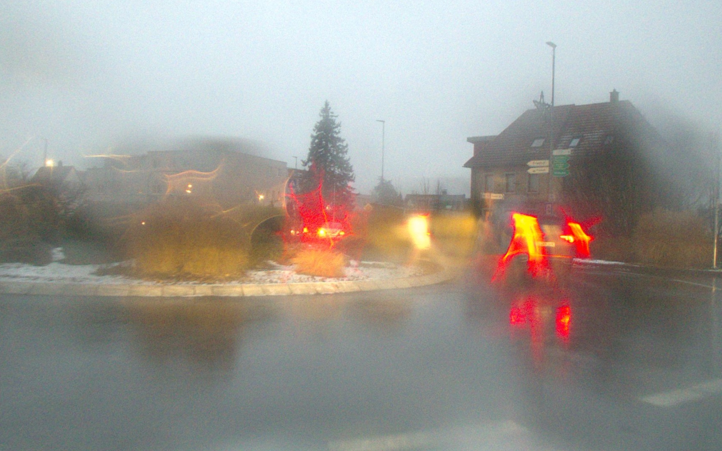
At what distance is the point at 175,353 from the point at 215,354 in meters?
0.70

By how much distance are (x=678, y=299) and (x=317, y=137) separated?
57.7 m

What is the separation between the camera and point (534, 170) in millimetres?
28627

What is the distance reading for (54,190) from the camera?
16.2 meters

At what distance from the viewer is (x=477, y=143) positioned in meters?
66.5

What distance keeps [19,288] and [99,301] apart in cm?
127

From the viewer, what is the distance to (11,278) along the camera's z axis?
1122 cm

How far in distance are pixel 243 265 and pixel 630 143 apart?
86.3 feet

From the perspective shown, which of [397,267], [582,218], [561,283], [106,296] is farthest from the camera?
[582,218]

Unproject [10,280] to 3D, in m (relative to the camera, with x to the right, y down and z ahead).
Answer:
(-5.60, 0.84, 10.81)

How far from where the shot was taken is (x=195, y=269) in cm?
1238

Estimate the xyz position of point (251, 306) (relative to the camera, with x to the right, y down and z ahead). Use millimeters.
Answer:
(-1898, 1329, 11756)

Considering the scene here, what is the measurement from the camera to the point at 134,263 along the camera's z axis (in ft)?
40.2

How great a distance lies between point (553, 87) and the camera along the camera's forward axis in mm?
27725

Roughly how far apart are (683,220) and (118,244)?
20183mm

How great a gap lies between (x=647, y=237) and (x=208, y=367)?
1887cm

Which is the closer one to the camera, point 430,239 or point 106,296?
point 106,296

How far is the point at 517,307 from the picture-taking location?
17.8 metres

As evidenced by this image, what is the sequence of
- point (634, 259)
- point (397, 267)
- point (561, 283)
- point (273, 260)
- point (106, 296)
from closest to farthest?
1. point (106, 296)
2. point (273, 260)
3. point (397, 267)
4. point (561, 283)
5. point (634, 259)

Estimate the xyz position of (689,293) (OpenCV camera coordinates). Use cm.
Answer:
(1189, 233, 2477)

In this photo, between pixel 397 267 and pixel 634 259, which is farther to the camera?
pixel 634 259

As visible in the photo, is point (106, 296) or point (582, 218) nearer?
point (106, 296)

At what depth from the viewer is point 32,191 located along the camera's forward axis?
46.1 ft
